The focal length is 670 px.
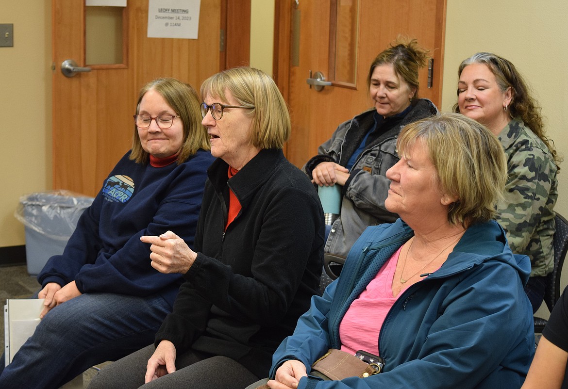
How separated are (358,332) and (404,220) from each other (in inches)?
11.0

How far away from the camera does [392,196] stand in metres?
1.53

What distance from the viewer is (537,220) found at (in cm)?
214

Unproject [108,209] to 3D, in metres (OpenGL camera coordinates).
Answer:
(-0.61, -0.05, -2.31)

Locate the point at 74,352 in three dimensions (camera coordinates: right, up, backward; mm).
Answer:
(-633, -478, -2010)

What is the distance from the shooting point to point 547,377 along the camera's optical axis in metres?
1.24

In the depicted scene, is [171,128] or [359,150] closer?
[171,128]

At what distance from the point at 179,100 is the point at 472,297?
1.32 m

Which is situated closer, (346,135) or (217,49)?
(346,135)

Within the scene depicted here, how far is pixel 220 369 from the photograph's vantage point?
1721 millimetres

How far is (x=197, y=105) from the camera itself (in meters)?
2.32

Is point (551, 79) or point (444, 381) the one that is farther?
point (551, 79)

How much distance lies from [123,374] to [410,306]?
841 millimetres

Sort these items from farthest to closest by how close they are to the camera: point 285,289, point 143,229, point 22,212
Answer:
point 22,212, point 143,229, point 285,289

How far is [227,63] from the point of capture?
15.3 feet

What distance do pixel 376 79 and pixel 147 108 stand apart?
98cm

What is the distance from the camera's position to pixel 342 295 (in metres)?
1.62

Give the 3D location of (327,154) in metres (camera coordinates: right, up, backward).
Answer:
(0.18, 0.17, -2.80)

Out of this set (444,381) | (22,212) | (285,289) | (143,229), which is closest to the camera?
(444,381)

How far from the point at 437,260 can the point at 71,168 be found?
3.15 metres

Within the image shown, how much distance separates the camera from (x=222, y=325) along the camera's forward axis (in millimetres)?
1823

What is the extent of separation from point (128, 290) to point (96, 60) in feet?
8.06

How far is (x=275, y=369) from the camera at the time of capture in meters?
1.55
